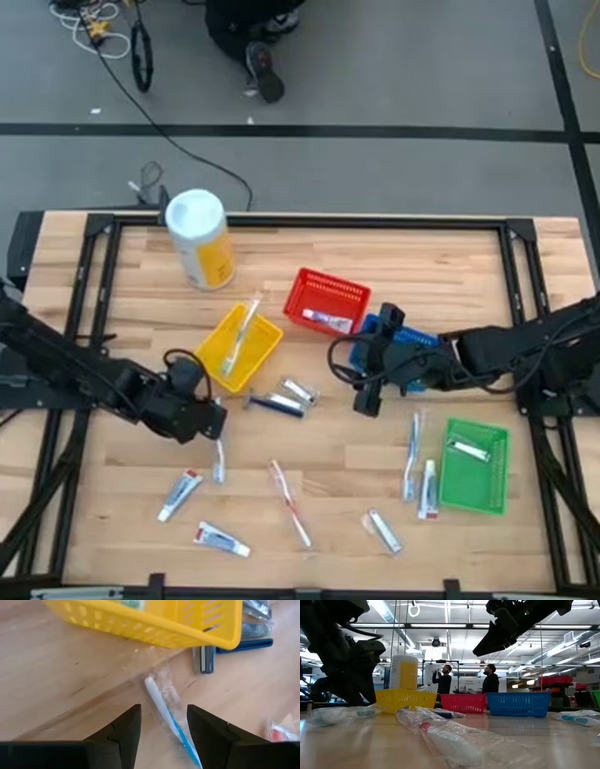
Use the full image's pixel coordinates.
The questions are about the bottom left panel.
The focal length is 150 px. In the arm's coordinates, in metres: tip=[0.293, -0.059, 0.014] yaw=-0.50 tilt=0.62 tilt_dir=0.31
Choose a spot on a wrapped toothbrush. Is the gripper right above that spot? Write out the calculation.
Wrapped toothbrush: at (166, 717)
Going straight down, the gripper lands at: (156, 711)
Error right in the image ≈ 0.009 m
Error up in the image ≈ -0.006 m
Image right, in the arm's axes = (cos(yaw), sin(yaw)) = (cos(-0.50), sin(-0.50)) = (0.878, -0.479)
Image up, in the arm's axes = (-sin(yaw), cos(yaw)) = (0.479, 0.878)
Move = error right × image right + error up × image up = 0.009 × (0.878, -0.479) + (-0.006) × (0.479, 0.878) = (0.005, -0.010) m
Goal = tip + move = (0.293, -0.059) + (0.005, -0.010) = (0.298, -0.069) m
Distance to move = √(0.005² + (-0.010)²) = 0.011 m
Lined up (within 0.02 m)? 0.011 < 0.02, so yes
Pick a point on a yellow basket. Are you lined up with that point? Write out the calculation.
Yellow basket: at (155, 621)
Going straight down, the gripper lands at: (156, 711)
Error right in the image ≈ -0.029 m
Error up in the image ≈ 0.042 m
Image right, in the arm's axes = (cos(yaw), sin(yaw)) = (cos(-0.50), sin(-0.50)) = (0.878, -0.479)
Image up, in the arm's axes = (-sin(yaw), cos(yaw)) = (0.479, 0.878)
Move = error right × image right + error up × image up = -0.029 × (0.878, -0.479) + 0.042 × (0.479, 0.878) = (-0.005, 0.051) m
Goal = tip + move = (0.293, -0.059) + (-0.005, 0.051) = (0.288, -0.008) m
Distance to move = √((-0.005)² + 0.051²) = 0.051 m
Lined up (within 0.02 m)? 0.051 ≥ 0.02, so no
